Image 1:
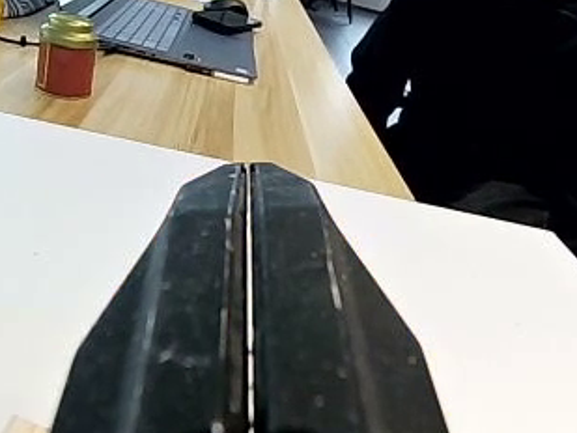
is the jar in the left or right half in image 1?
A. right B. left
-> B
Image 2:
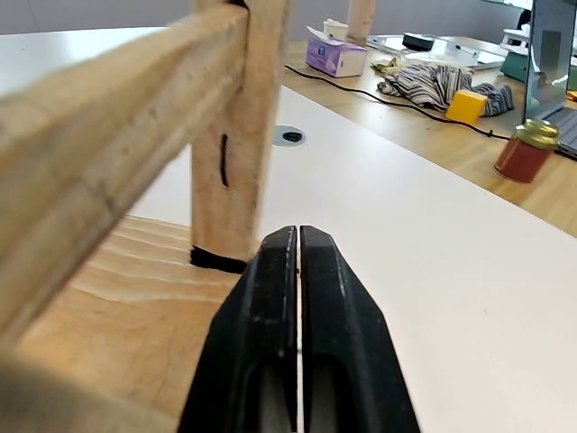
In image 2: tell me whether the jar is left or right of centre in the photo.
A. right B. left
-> A
